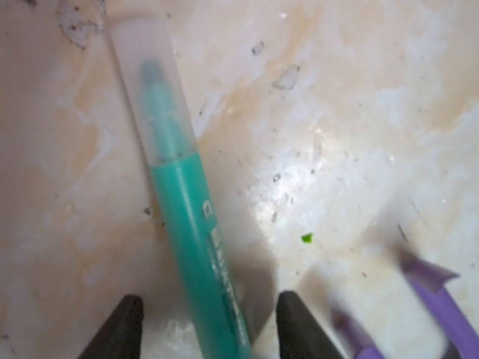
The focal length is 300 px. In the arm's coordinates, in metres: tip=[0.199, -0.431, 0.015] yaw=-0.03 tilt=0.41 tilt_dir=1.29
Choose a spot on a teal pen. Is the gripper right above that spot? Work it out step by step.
Teal pen: at (193, 228)
Spot straight below the gripper: (208, 309)
Error right in the picture ≈ -0.006 m
Error up in the picture ≈ 0.029 m
Picture right, in the arm's axes = (cos(yaw), sin(yaw)) = (cos(-0.03), sin(-0.03)) = (1.000, -0.030)
Picture up, in the arm's axes = (-sin(yaw), cos(yaw)) = (0.030, 1.000)
Move = error right · picture right + error up · picture up = -0.006 · (1.000, -0.030) + 0.029 · (0.030, 1.000) = (-0.005, 0.029) m
Target = tip + move = (0.199, -0.431) + (-0.005, 0.029) = (0.194, -0.402) m
Distance to move = √((-0.005)² + 0.029²) = 0.029 m
Lined up (within 0.02 m)? 0.029 ≥ 0.02, so no
